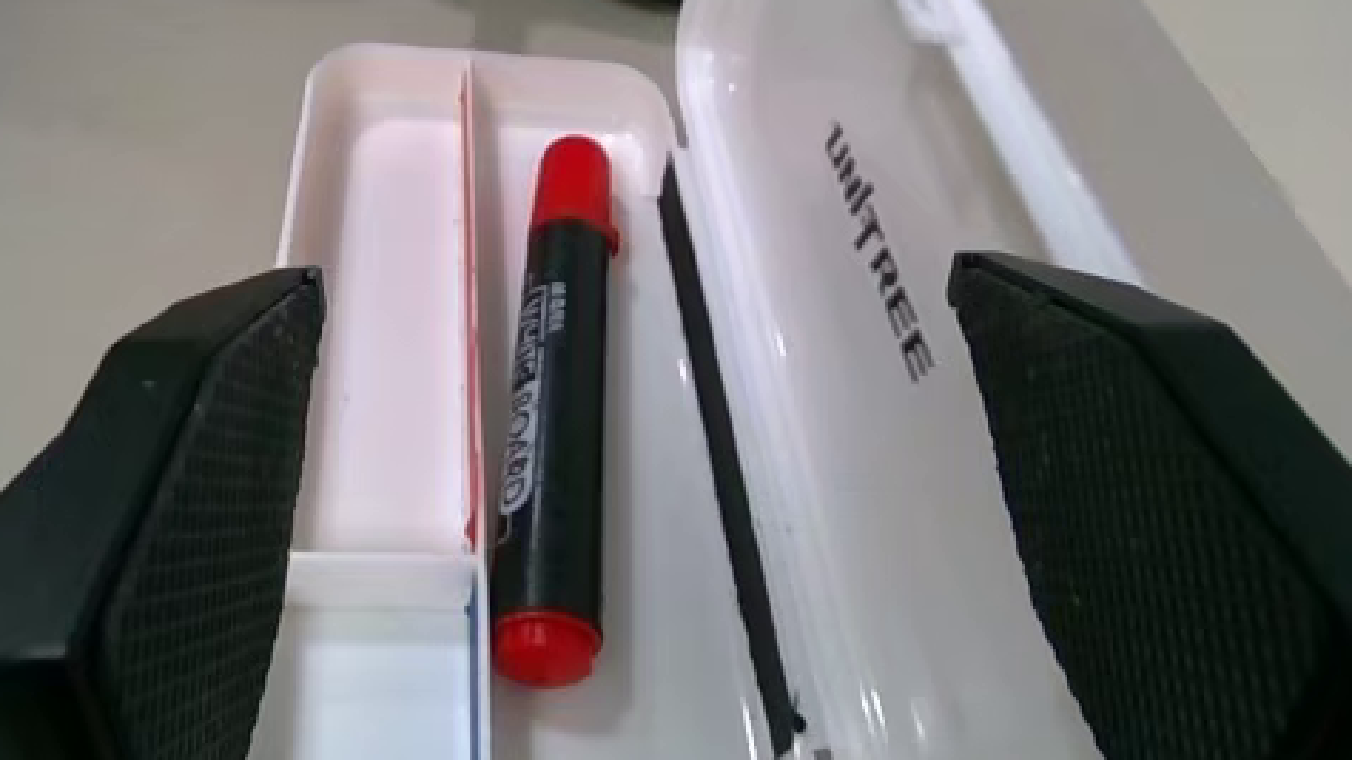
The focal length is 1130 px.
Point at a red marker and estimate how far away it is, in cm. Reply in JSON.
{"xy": [550, 502], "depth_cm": 18.4}
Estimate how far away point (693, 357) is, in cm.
22.8
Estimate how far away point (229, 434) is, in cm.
7.5
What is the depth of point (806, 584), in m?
0.178
